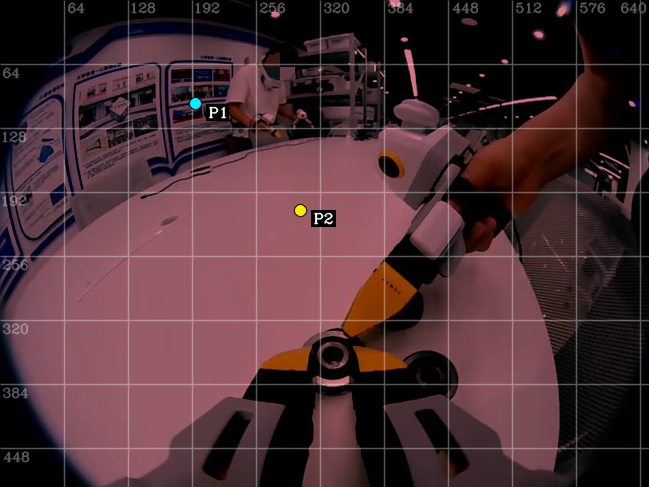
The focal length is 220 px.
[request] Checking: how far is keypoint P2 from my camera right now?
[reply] Depth: 34.4 centimeters.
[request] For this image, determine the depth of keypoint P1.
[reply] 154.4 centimeters from the camera.
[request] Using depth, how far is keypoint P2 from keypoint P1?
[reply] It's about 234.4 centimeters.
